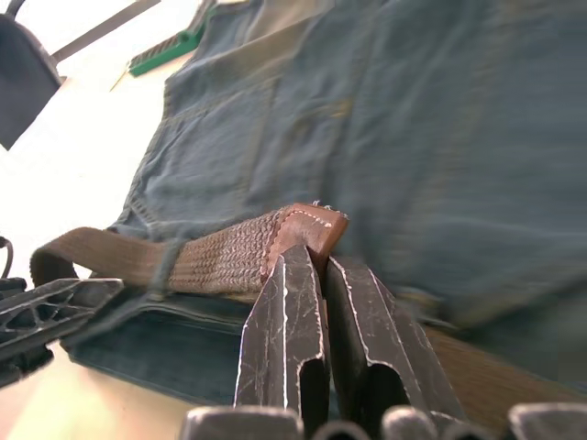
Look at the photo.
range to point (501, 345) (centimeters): 14.2
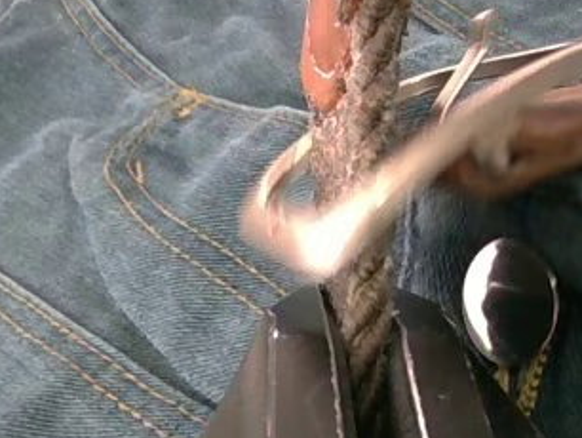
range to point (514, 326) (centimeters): 9.8
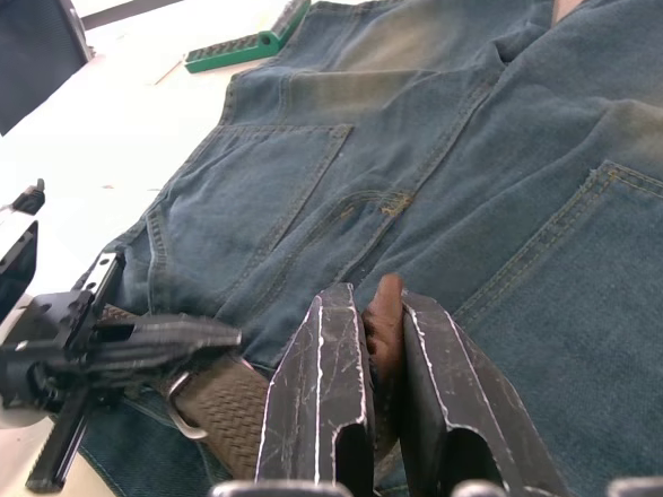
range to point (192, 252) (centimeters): 31.3
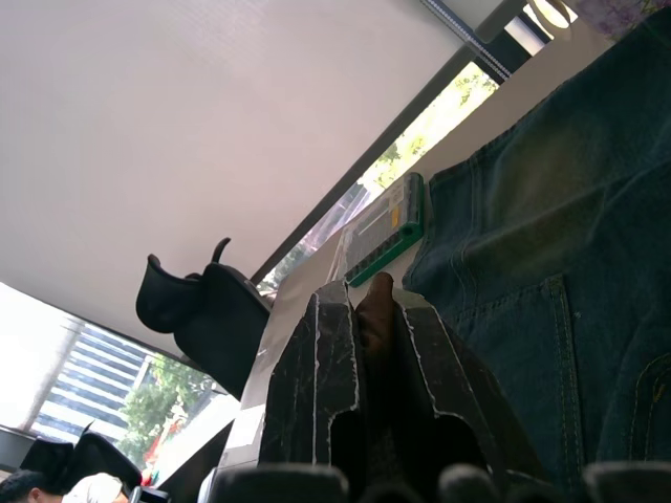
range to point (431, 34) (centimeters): 65.0
